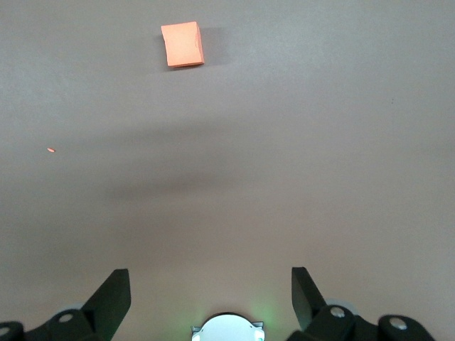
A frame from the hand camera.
> Can I get the width of the orange block at column 183, row 43?
A. 6 centimeters
B. 4 centimeters
C. 11 centimeters
A.
> Tell me which of the orange block at column 183, row 43 and the tiny orange crumb at column 50, row 149 is more distant from the lens.
A. the tiny orange crumb
B. the orange block
A.
> Give me the direct distance from the orange block at column 183, row 43 to the tiny orange crumb at column 50, row 149.
A. 18 centimeters
B. 36 centimeters
C. 9 centimeters
D. 4 centimeters
B.
